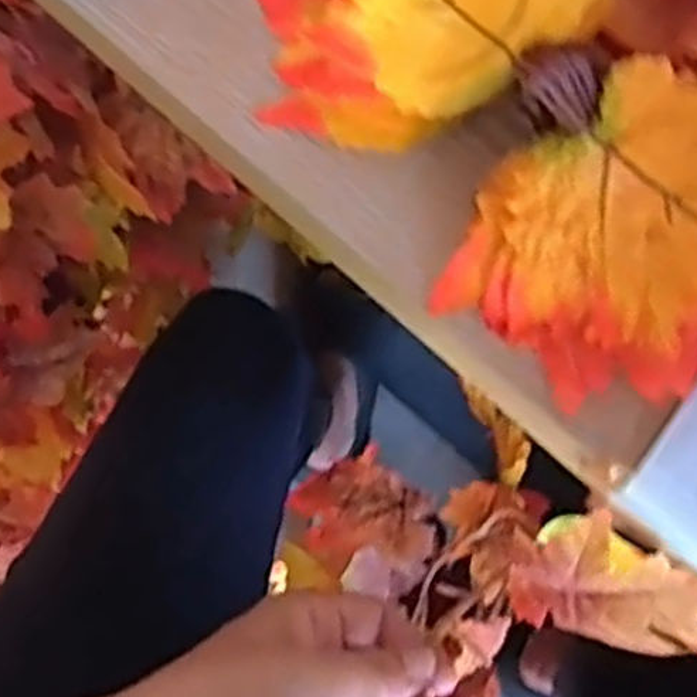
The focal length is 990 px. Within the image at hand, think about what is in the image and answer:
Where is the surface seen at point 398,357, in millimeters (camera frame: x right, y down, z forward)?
(51, 9, 1047)

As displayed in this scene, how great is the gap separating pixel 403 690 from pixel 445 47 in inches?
9.35

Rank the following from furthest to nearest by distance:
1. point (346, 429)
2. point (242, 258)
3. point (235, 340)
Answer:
point (242, 258) > point (346, 429) > point (235, 340)

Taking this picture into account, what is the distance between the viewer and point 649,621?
16.16 inches

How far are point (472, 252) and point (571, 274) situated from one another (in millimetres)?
36

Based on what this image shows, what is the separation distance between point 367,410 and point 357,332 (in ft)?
0.28

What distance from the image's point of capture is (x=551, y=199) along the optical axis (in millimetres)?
336

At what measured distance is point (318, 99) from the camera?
0.38 metres

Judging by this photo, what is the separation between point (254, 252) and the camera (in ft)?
3.59

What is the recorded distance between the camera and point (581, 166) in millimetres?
328

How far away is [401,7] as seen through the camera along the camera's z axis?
35.6cm

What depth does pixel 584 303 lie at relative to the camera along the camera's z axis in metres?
0.34

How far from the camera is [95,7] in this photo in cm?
40.5

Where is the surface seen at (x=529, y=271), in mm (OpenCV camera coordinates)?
(62, -27, 348)

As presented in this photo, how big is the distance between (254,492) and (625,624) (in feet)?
0.88

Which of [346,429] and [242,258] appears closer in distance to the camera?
[346,429]

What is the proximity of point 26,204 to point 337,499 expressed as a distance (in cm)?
24.8

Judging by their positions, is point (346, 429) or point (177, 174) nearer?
point (177, 174)

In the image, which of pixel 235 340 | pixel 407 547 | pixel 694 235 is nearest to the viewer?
pixel 694 235

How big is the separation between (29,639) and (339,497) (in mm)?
202

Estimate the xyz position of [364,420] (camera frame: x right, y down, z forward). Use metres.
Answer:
(0.016, 0.076, 1.066)

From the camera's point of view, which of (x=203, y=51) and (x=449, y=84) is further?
(x=203, y=51)

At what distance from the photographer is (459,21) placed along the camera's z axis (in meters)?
0.35
